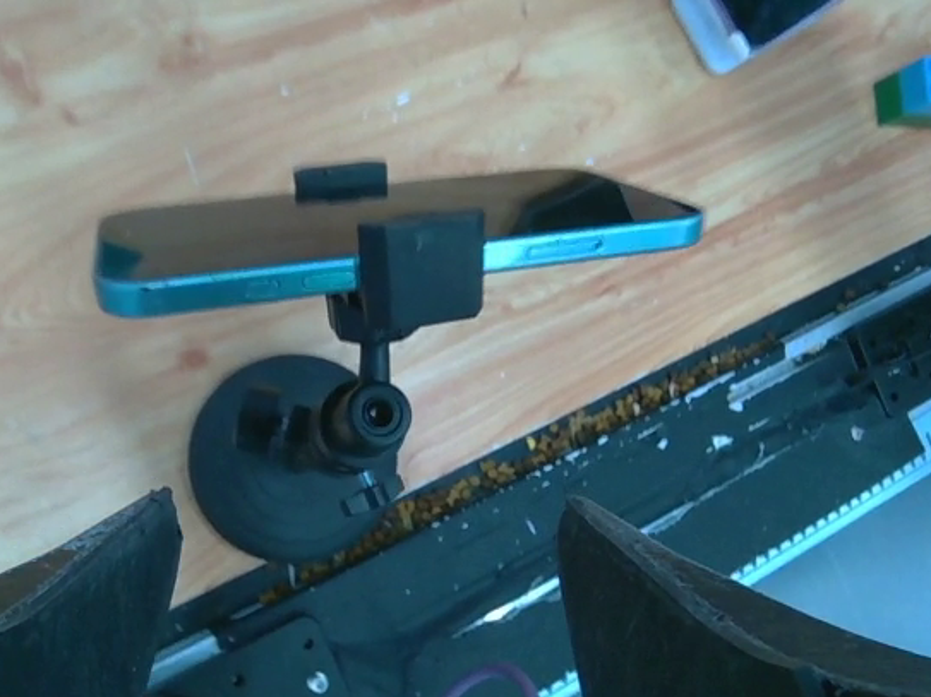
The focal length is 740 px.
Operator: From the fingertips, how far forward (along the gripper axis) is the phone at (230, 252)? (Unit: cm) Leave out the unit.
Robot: 5.0
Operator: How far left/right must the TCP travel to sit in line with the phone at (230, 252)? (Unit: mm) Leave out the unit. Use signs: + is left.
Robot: 30
